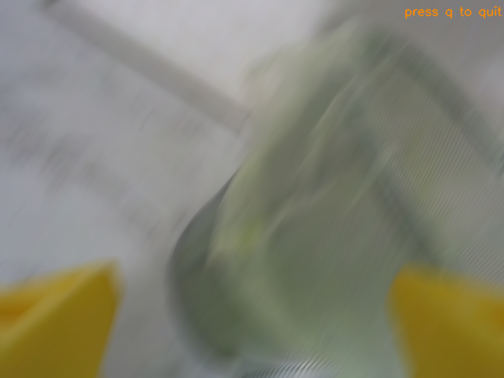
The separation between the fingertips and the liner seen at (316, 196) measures 59 millimetres.
